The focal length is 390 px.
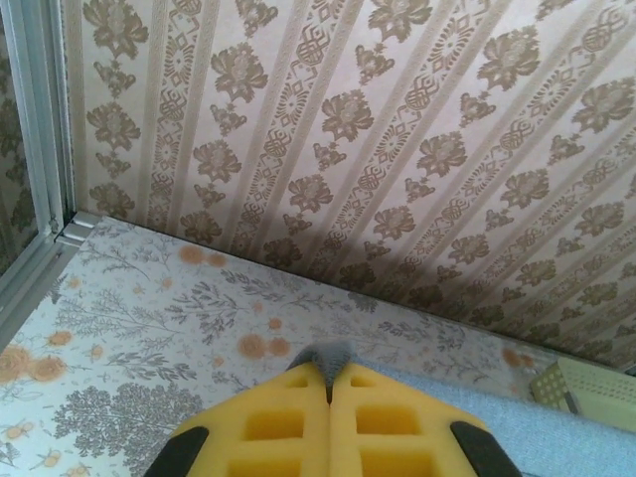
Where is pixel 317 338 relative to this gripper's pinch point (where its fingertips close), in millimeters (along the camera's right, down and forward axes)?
(-8, 120, 509)

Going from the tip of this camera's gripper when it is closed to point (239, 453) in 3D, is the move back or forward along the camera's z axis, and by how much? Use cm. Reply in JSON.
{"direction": "back", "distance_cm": 3.5}

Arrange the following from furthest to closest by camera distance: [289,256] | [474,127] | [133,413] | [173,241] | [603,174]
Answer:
[289,256] > [173,241] > [603,174] > [474,127] > [133,413]

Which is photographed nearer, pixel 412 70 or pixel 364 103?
pixel 412 70

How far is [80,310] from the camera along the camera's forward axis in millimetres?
494

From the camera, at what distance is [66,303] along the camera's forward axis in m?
0.49

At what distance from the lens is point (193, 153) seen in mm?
540

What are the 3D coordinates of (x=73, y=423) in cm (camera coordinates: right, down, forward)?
(-26.7, 19.8, 41.2)

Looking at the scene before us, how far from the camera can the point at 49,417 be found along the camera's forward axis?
0.41m

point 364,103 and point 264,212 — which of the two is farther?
point 264,212

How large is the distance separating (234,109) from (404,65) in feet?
0.71

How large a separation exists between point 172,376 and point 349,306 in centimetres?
30.5

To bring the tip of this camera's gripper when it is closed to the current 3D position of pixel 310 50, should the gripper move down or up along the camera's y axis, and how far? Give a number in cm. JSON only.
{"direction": "up", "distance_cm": 25.0}

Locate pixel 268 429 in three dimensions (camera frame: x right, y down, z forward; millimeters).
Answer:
(-10, 36, 73)

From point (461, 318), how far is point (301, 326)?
0.35 metres

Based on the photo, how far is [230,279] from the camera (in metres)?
0.62

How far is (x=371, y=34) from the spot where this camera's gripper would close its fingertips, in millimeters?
424

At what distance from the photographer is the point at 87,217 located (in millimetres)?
608

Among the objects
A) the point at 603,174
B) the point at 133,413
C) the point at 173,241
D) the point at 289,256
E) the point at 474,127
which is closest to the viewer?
the point at 133,413

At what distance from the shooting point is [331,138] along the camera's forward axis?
51.5cm

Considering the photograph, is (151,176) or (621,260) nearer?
(151,176)

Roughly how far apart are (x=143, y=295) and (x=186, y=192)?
0.16 metres

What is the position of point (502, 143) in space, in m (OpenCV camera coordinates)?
(0.238, -0.126, 0.507)

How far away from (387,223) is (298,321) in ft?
0.68

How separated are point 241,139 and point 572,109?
420 millimetres

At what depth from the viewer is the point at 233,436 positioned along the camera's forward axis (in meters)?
0.06

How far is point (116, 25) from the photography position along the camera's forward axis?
430 mm
